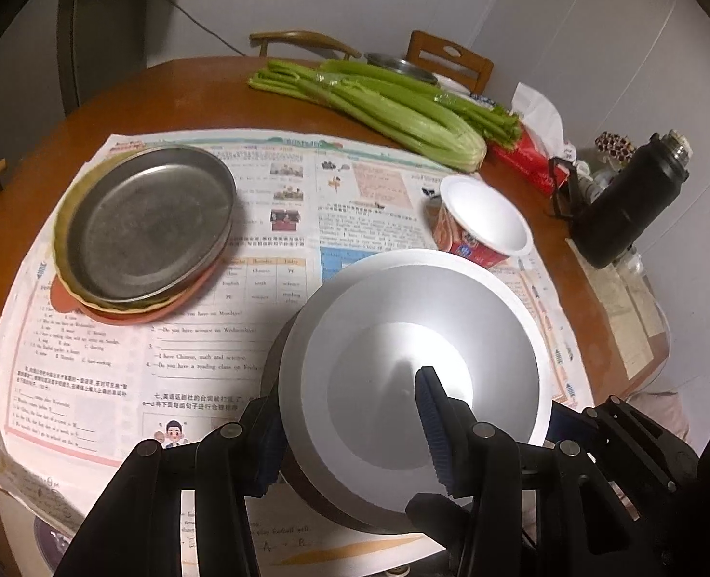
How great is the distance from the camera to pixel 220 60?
476 millimetres

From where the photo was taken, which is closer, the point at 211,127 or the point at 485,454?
the point at 485,454

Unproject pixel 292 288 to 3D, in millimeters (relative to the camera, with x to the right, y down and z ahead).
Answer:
(-45, 0, 212)

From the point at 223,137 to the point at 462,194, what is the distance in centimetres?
28.0

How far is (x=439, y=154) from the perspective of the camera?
0.37 metres

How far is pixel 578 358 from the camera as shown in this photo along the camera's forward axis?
26.4cm

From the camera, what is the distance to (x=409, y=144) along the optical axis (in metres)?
0.38

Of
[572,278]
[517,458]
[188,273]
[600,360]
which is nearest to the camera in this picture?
[517,458]

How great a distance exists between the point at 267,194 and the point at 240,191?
0.03 m

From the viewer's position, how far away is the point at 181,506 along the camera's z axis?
11.4 centimetres

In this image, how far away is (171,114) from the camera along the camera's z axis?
310 millimetres

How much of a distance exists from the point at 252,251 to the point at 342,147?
198mm

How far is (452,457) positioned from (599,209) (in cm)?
50.4

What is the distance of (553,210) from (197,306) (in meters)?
0.56

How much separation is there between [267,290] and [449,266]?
134 millimetres

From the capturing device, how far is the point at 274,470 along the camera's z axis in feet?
0.24

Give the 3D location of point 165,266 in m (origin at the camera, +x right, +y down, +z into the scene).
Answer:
(-0.127, -0.015, 0.170)

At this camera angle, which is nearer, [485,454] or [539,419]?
[485,454]

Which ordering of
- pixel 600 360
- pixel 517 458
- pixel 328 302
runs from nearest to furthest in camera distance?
1. pixel 517 458
2. pixel 328 302
3. pixel 600 360

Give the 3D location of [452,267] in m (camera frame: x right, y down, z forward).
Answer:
(0.041, -0.009, 0.122)

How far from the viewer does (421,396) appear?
0.11 meters

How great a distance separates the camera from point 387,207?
295 mm

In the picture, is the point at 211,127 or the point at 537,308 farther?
the point at 211,127
